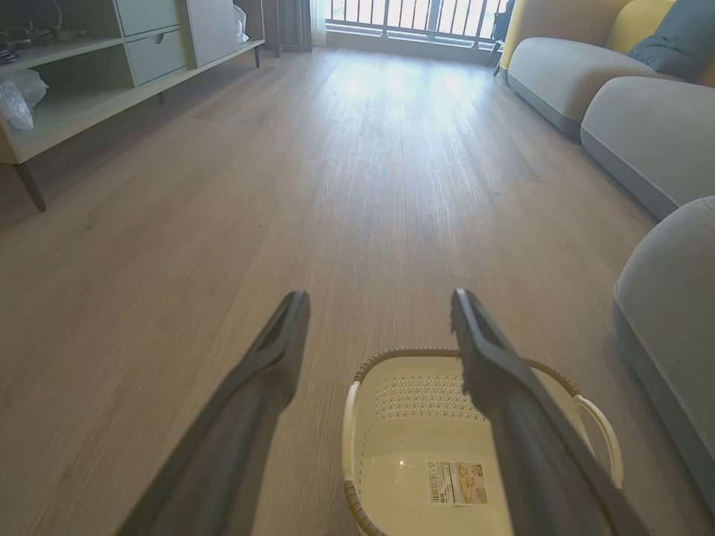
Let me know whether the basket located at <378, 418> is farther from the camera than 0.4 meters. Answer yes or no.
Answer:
Yes
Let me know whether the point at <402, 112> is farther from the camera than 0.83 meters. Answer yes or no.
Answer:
Yes
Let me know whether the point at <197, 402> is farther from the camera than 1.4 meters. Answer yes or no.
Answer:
No
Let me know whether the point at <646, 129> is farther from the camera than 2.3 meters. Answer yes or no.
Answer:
No
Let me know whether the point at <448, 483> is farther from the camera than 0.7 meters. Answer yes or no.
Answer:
No
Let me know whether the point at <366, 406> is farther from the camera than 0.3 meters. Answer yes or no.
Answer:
Yes
